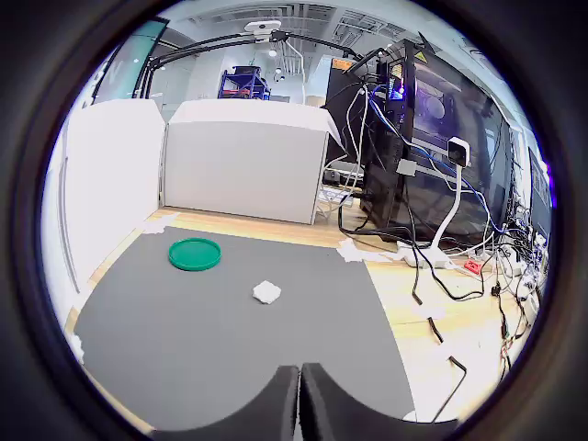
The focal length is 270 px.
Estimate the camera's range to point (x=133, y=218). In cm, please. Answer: 39.0
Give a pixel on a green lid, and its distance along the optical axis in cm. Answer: (x=195, y=254), 35.7 centimetres
